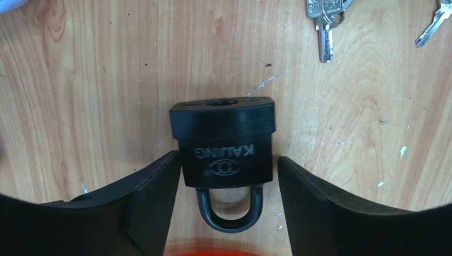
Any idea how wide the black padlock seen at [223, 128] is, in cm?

About 5.0 centimeters.

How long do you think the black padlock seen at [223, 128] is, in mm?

About 86 millimeters.

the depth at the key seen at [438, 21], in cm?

About 12.8 centimeters.

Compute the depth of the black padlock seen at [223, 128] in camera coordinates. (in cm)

About 11.9 centimeters.

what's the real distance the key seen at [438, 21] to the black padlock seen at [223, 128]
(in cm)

About 13.5 centimeters.

